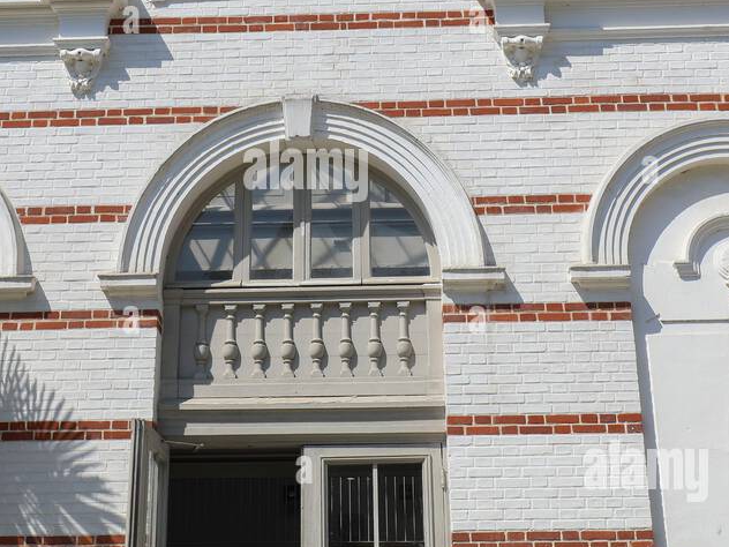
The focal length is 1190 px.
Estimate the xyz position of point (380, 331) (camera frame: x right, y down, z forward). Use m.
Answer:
(0.13, 0.48, 9.84)

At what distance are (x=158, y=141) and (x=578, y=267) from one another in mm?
3703

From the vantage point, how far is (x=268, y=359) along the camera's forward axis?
9791 mm

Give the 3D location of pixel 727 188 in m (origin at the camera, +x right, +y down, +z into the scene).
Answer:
(3.05, -0.72, 10.12)

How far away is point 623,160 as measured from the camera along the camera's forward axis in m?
9.97

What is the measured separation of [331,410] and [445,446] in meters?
0.95

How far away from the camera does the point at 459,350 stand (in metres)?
9.50

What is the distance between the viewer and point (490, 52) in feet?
34.0

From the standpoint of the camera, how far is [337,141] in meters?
10.2

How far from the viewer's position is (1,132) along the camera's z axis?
10.2 m

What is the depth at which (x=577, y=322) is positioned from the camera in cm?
958

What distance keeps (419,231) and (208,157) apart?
1916mm

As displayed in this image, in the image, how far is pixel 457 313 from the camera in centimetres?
960

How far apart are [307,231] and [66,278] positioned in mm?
2064

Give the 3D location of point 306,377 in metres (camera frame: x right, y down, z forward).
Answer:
(-0.48, 0.85, 9.73)

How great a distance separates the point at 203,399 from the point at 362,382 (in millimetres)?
1303

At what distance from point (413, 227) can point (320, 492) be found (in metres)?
2.36

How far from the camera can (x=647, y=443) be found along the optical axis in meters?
9.32
